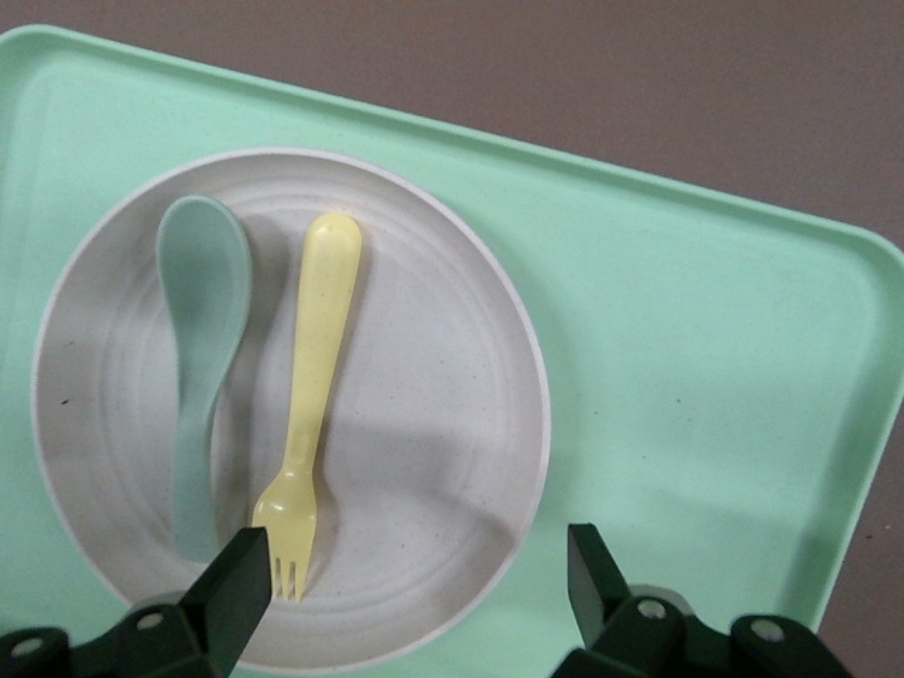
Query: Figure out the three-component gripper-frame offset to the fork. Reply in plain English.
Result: Head 42 mm left, 38 mm up and 52 mm forward.
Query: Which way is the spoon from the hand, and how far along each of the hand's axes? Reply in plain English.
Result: 82 mm left, 50 mm up and 46 mm forward to reach the spoon.
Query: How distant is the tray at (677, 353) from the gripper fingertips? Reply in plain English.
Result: 118 mm from the fingertips.
